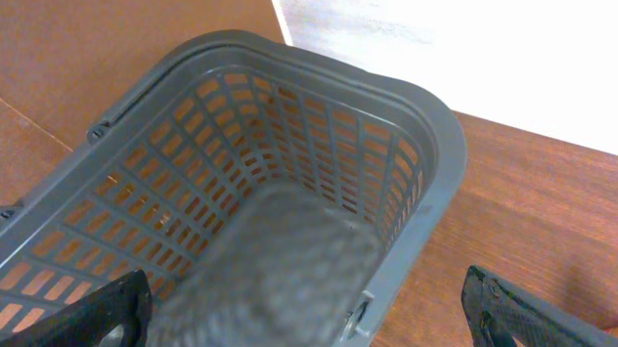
From the lens, pixel (479, 236) is about 0.453 m away.
Of the two, pixel (63, 246) and pixel (210, 205), the one nearest the camera is pixel (63, 246).
In this image, the depth of pixel (584, 40) is roughly 0.383 m.
Along the camera's viewing axis, pixel (511, 207) is 0.464 m out.
Of pixel (411, 76) and pixel (137, 148), the one in front from the camera's view is pixel (137, 148).
The straight-line distance between pixel (210, 205) and pixel (63, 246) is 0.172 m.
